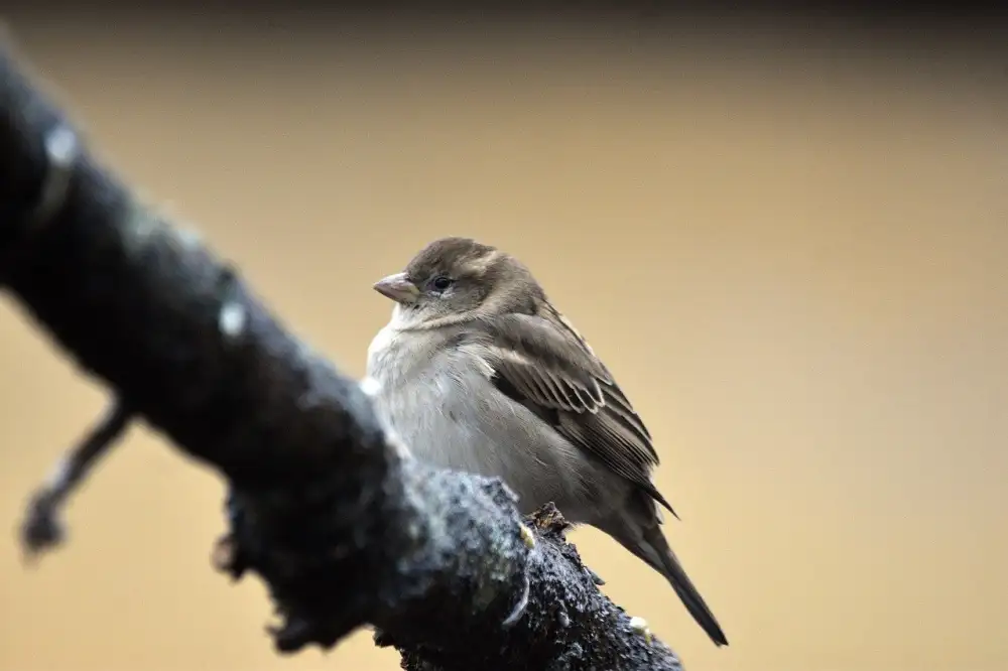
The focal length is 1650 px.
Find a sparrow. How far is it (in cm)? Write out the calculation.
Location: (516, 400)
Edges: (395, 276), (725, 642)
Size in the image = sqrt((725 - 395)^2 + (642 - 276)^2) = 493 px
Actual size ≈ 13.0 cm
Distance = focal length * actual size / size in the image = 1650 * 13.0 / 493 = 43.5 cm
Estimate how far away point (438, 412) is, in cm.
41.2
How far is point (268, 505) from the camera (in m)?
0.26
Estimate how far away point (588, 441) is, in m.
0.43
